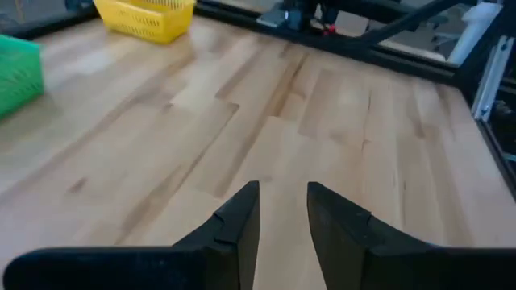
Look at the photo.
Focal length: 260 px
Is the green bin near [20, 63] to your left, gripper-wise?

yep

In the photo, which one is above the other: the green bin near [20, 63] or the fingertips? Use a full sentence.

In the photo, the green bin near [20, 63] is above the fingertips.

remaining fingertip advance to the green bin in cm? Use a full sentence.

The approach depth from the fingertips to the green bin is about 20.1 cm.

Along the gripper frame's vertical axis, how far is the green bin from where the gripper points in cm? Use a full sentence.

The vertical component of the green bin's offset from the gripper axis, in the wrist image, is 4.5 cm up.

